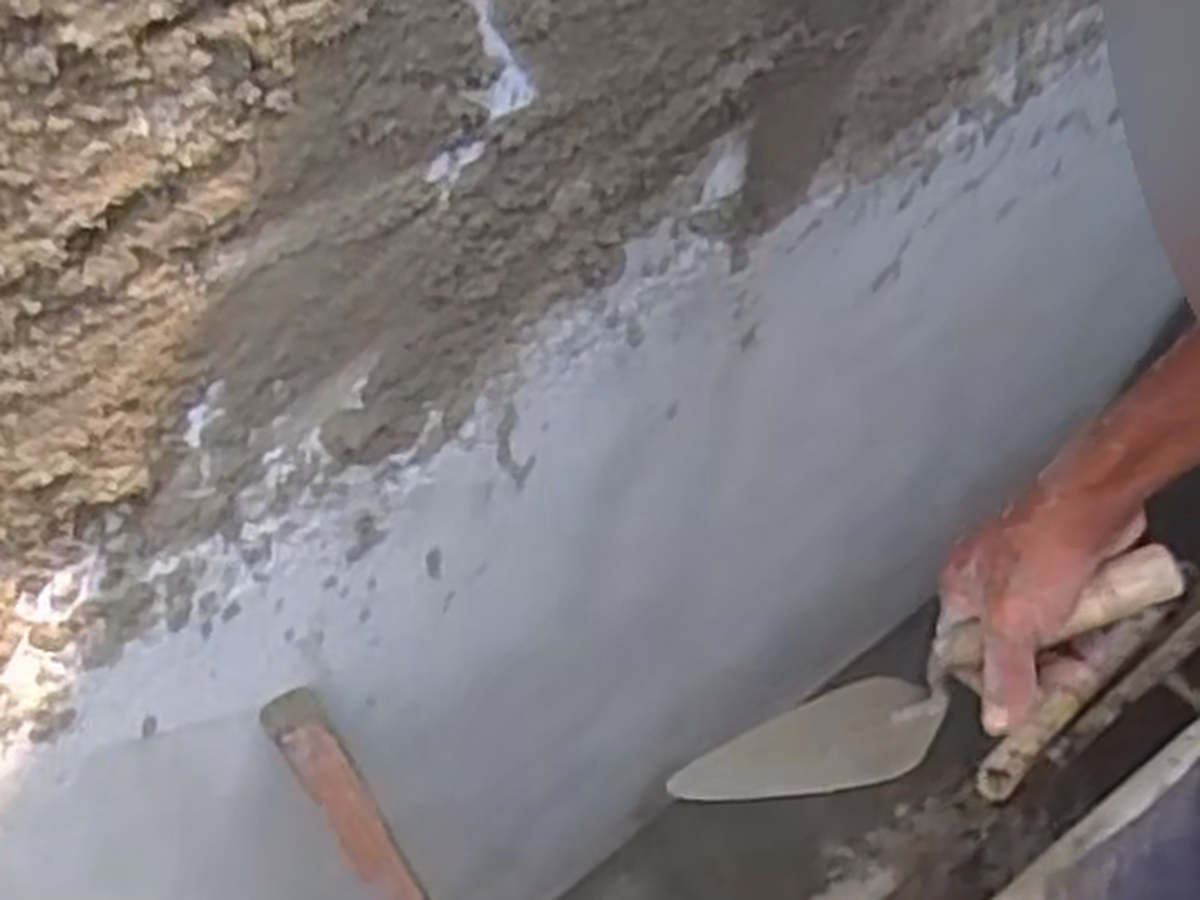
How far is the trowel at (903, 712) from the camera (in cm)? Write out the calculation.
Edges: (718, 803), (1161, 544)
Physical size ≈ 28.6 cm
Apparent size = √((1161 - 718)² + (803 - 544)²) = 513 px
Focal length ≈ 1270 px
Depth = focal length × physical size / apparent size = 1270 × 28.6 / 513 = 70.8 cm
